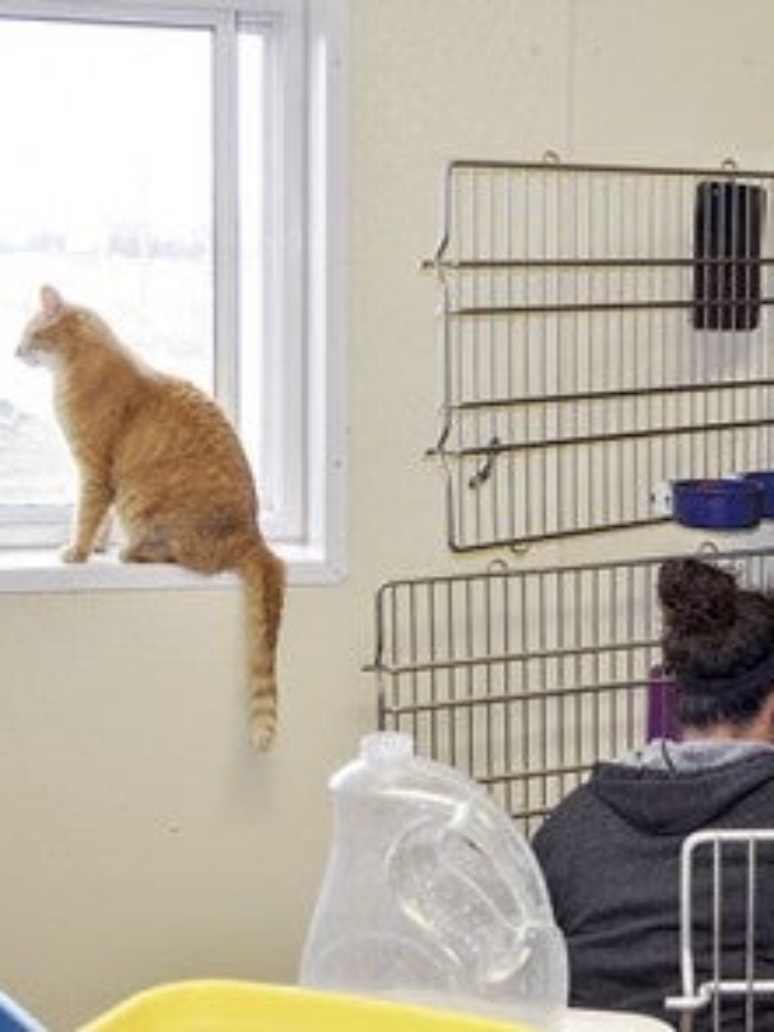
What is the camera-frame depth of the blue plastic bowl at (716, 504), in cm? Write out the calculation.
Edge pixels: (670, 504), (762, 504)
True span across the view ≈ 11.9 cm
Span in the image = 762 − 670 = 92 px
Focal length ≈ 1710 px
Depth = focal length × true span ÷ span in the image = 1710 × 11.9 ÷ 92 = 221.2 cm
